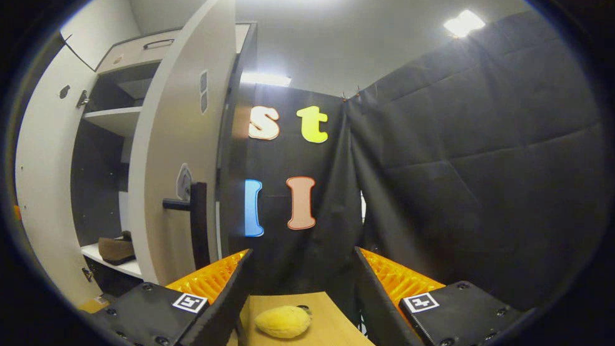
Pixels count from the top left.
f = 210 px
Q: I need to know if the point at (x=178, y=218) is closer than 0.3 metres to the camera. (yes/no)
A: Yes.
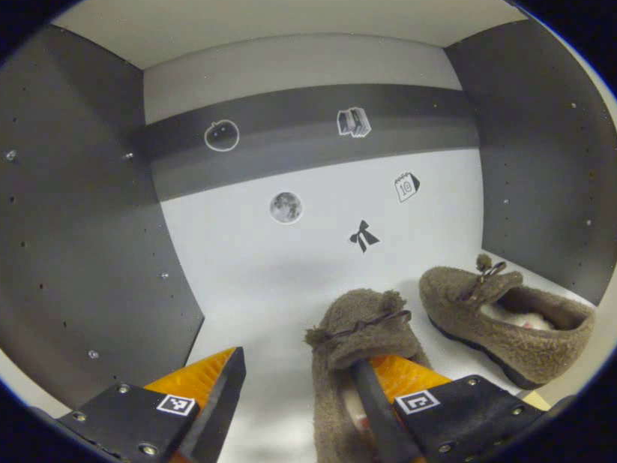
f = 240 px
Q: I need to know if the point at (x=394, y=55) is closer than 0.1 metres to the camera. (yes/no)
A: No.
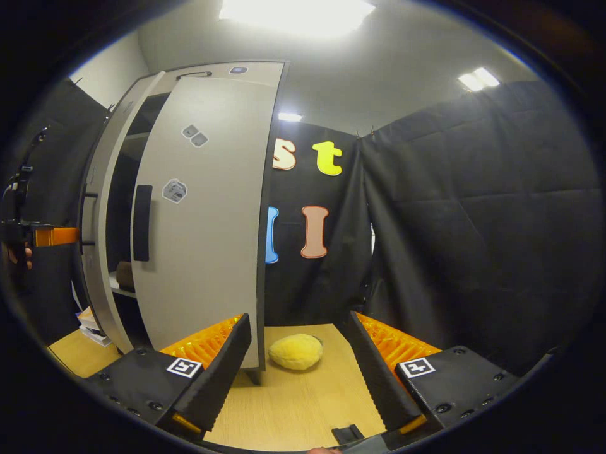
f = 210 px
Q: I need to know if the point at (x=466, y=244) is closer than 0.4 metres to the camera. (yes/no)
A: No.
